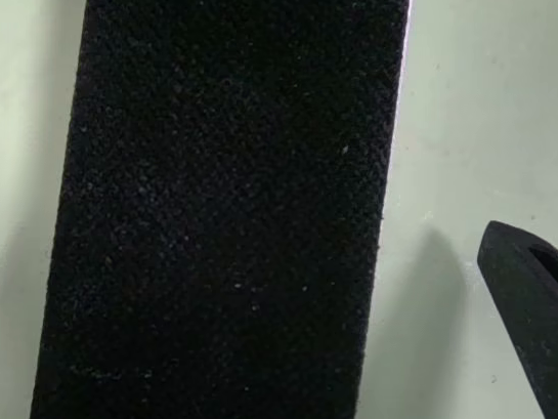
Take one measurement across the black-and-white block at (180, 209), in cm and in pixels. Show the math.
Real span ≈ 5.5 cm
Endpoints: (60, 194), (378, 236)
Apparent span = √((378 - 60)² + (236 - 194)²) = 321 px
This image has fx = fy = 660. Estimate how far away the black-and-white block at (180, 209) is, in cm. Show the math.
Distance from the camera = focal length × real span / apparent span = 660 × 5.5 / 321 = 11.3 cm
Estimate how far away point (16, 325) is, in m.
0.14
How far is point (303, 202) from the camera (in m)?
0.11
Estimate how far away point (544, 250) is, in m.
0.11
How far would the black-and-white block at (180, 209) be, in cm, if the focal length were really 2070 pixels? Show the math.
Distance from the camera = focal length × real span / apparent span = 2070 × 5.5 / 321 = 35.5 cm
